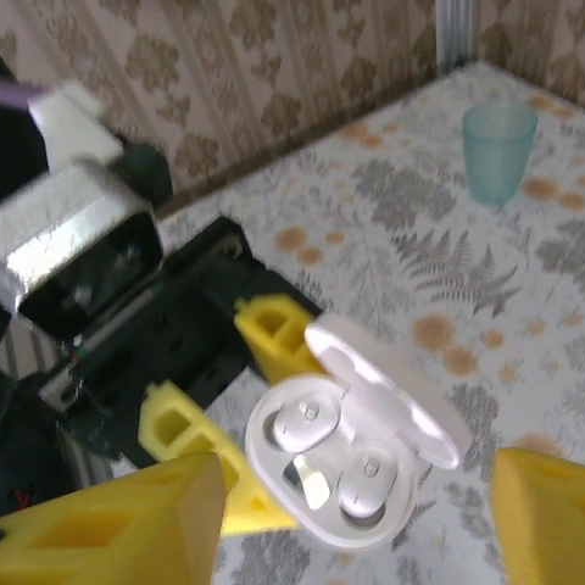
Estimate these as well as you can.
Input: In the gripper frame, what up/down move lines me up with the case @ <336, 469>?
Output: down: 4 centimeters
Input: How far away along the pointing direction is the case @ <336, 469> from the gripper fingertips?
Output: 4 centimeters
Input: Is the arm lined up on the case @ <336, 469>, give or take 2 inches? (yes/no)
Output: yes
